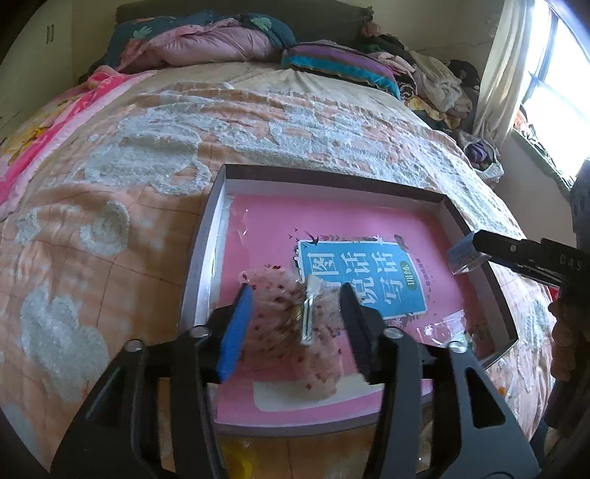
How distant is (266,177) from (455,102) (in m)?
1.768

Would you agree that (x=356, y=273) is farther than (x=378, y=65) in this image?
No

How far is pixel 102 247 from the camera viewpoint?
16.1 centimetres

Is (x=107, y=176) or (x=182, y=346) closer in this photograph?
(x=182, y=346)

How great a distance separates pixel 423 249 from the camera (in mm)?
240

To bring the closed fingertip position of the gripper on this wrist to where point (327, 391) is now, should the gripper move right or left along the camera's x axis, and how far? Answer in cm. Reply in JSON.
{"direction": "right", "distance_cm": 2.3}

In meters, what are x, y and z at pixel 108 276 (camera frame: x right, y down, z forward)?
(-0.164, 0.037, 0.148)

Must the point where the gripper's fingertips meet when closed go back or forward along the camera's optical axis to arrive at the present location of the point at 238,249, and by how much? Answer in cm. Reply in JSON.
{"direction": "forward", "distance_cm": 6.8}

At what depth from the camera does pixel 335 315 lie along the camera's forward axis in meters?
0.146

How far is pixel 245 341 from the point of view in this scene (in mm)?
129

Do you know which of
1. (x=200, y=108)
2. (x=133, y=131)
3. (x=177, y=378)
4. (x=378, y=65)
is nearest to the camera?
(x=177, y=378)

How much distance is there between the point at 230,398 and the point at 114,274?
141mm

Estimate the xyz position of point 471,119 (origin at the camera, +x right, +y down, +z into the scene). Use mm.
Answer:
(1374, -898, 1184)

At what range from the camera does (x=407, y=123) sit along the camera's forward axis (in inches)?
21.52

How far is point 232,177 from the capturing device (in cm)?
22.8

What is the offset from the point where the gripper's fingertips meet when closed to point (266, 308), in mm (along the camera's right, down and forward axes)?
(-17, 12, 8)

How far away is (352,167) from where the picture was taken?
0.326 metres

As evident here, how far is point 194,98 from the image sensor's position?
0.402 meters

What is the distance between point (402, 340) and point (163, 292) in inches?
6.59

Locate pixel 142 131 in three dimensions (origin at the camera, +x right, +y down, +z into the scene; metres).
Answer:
(-0.267, -0.181, 0.302)

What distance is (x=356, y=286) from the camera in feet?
0.622

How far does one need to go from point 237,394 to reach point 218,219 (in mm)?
150

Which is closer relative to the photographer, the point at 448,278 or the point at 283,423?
the point at 283,423

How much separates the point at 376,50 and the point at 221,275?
68.71 inches

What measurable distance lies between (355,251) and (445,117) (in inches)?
68.77

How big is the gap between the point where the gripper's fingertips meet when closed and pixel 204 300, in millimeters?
68

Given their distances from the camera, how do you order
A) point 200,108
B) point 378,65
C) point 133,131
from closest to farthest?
point 133,131 → point 200,108 → point 378,65
